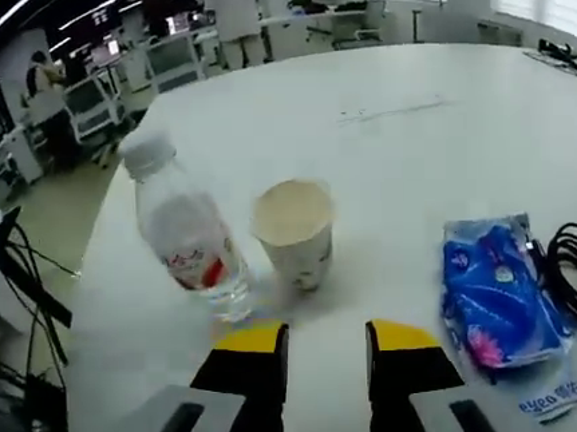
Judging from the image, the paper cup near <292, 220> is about 9.0 centimetres long.
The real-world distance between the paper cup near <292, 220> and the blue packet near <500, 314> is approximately 18.3 centimetres.
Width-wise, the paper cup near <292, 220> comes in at 5.7 centimetres.
